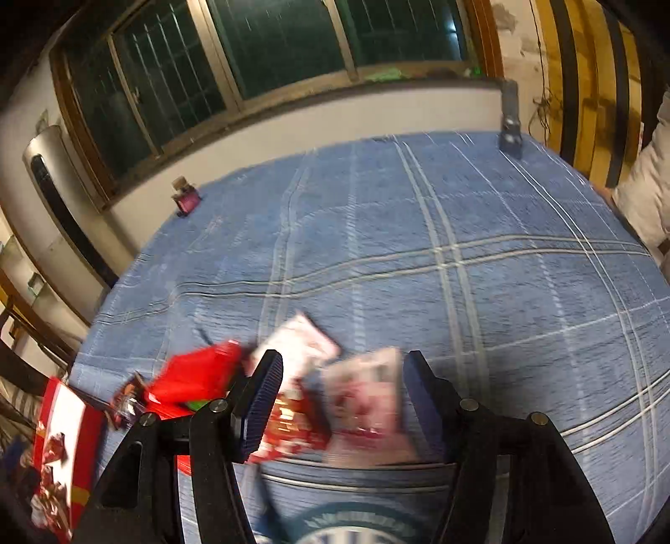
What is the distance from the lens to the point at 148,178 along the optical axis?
118.7 centimetres

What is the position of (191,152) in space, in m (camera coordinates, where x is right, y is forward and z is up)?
(-0.820, 1.095, 0.746)

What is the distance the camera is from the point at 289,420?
147 mm

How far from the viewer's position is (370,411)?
0.476 ft

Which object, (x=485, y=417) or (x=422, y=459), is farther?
(x=422, y=459)

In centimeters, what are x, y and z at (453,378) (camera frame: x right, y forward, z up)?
(7.5, 15.3, -6.0)

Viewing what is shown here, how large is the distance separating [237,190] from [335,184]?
9.26 inches

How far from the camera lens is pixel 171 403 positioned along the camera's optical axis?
0.172m

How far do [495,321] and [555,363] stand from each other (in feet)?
0.199

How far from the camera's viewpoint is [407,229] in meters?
0.226

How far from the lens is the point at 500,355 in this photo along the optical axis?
0.486 feet

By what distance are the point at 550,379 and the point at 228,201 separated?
50.9 cm

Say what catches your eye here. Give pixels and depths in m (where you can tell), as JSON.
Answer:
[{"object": "pink-white packet", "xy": [369, 393], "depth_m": 0.151}, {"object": "pale pillow", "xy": [645, 188]}, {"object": "blue plaid cloth", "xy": [461, 251], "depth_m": 0.197}]

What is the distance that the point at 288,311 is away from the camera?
0.228 meters

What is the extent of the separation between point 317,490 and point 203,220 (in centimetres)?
44.6

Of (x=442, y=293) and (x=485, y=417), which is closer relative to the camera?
(x=485, y=417)

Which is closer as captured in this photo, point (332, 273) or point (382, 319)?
point (382, 319)

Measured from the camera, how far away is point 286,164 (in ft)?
1.415
